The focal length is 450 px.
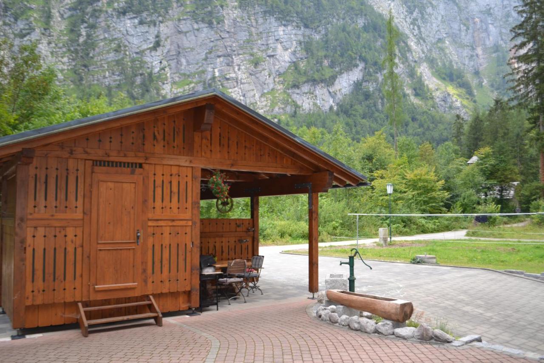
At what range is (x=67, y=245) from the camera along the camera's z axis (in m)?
7.38

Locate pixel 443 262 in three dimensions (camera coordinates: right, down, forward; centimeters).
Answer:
(631, 298, 1655)

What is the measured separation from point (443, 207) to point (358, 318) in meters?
30.6

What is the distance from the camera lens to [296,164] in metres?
10.2

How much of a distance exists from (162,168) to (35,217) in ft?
7.48

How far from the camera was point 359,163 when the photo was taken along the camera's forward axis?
1636 inches

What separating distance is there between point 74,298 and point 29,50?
1368cm

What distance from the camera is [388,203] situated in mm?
32719

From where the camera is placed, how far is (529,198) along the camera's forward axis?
3466cm

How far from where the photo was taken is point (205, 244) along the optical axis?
11.2 metres

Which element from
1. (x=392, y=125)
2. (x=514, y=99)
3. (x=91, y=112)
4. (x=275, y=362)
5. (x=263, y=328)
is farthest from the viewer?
(x=392, y=125)

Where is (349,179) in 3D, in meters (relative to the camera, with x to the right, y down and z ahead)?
(1.84, -0.05, 10.73)

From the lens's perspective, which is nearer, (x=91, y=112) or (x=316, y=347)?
(x=316, y=347)

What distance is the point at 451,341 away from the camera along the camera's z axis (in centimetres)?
651

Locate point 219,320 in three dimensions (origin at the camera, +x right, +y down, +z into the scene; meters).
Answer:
(-0.95, 2.52, 8.19)

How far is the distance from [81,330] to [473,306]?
749cm

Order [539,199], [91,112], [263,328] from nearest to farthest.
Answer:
1. [263,328]
2. [91,112]
3. [539,199]

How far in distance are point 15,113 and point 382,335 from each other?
14.9m

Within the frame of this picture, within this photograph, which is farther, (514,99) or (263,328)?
(514,99)

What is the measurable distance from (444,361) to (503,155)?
131 feet

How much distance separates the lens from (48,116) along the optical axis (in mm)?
17109

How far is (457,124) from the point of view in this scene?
74250mm

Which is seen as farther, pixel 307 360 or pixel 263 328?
pixel 263 328
